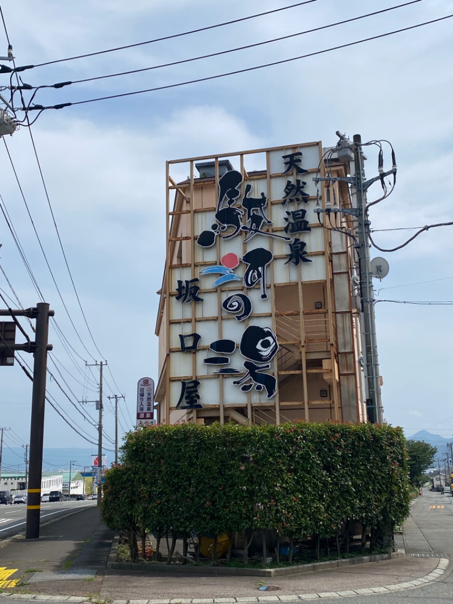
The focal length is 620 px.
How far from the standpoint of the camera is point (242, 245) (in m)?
22.5

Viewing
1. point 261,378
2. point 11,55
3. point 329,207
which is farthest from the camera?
point 261,378

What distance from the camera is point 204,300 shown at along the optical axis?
22.4m

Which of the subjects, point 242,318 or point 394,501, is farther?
point 242,318

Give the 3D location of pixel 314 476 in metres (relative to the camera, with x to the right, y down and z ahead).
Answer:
(1.79, 3.56, 12.65)

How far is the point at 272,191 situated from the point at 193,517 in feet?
44.5

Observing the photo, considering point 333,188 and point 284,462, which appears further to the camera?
point 333,188

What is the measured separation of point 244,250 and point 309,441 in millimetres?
10741

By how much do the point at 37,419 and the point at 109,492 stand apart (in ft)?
23.4

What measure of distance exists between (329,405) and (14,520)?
16.6 metres

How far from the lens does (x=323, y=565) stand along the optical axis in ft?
40.2

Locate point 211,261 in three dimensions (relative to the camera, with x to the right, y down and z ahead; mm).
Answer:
(-548, -1478, 22688)

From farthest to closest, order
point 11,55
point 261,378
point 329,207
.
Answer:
point 261,378 → point 329,207 → point 11,55

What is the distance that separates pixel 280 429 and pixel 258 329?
901 cm

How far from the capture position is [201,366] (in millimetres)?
21750

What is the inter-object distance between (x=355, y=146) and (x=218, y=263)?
720 centimetres

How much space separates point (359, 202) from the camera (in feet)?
54.9

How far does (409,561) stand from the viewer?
43.8ft

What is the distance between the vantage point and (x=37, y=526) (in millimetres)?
18750

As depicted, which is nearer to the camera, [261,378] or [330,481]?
[330,481]

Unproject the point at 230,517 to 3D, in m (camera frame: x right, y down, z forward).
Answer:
(0.07, 4.10, 11.86)

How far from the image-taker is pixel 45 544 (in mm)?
16984

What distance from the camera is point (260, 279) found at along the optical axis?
22.0 m
